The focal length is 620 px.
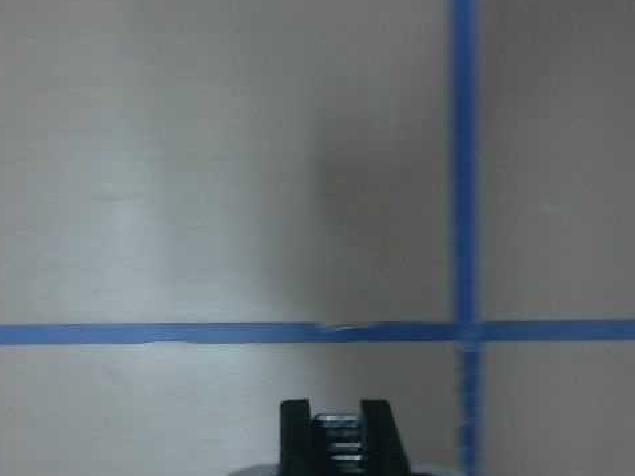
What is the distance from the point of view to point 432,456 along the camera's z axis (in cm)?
29.7

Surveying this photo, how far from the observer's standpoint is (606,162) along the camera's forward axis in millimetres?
256

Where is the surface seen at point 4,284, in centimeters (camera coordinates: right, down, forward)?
(-14.2, 2.1, 27.4)

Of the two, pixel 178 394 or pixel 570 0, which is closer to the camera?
pixel 570 0

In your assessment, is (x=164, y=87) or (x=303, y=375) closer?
(x=164, y=87)

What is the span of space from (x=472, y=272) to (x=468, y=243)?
1.3cm

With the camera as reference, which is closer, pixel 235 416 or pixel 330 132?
pixel 330 132

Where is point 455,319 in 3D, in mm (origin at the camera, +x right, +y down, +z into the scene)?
(61, 36, 277)

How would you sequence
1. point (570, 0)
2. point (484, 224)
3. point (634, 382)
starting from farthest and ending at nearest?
point (634, 382) → point (484, 224) → point (570, 0)

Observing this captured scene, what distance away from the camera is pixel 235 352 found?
283 mm

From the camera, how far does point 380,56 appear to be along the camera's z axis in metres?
0.245

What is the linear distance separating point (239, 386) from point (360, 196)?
10.5 cm

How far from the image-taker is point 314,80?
0.248 m

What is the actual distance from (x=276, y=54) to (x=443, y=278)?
118 mm

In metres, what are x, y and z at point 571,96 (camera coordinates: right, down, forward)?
(0.101, -0.056, 0.249)

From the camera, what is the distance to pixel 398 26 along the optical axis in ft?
0.792

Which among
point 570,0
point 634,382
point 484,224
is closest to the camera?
point 570,0

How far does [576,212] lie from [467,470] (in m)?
0.131

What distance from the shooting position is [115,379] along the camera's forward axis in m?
0.287

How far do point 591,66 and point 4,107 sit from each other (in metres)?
0.239

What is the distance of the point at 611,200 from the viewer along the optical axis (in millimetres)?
261

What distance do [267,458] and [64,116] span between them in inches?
7.17

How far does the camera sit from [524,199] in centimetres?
26.1
